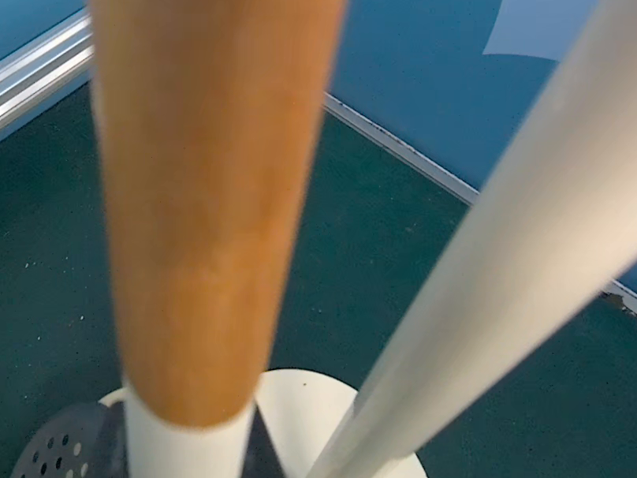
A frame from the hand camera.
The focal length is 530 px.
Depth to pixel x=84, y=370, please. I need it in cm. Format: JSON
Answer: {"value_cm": 34.0}
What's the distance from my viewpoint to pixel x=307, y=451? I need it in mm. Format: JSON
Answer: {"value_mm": 342}
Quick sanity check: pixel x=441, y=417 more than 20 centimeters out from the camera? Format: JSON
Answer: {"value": false}
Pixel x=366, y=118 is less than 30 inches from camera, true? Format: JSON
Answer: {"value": true}
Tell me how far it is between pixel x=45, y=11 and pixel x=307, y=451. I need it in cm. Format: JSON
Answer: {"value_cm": 34.1}
